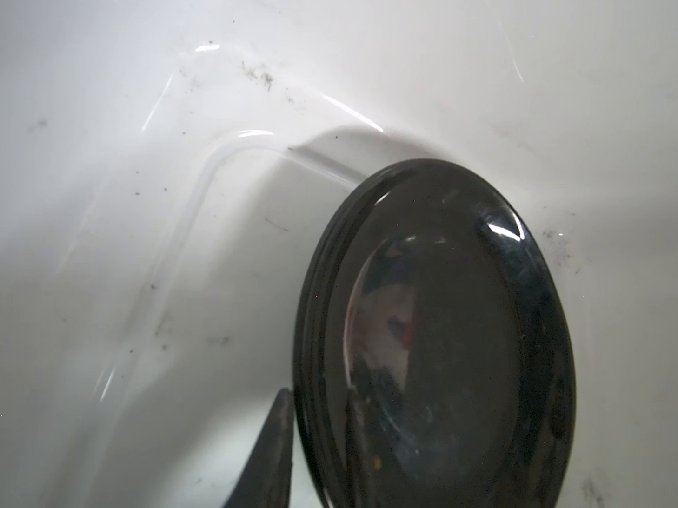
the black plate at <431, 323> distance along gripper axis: 4.2 centimetres
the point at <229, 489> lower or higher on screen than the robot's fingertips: Lower
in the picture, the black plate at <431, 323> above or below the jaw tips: Above
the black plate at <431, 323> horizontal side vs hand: Right
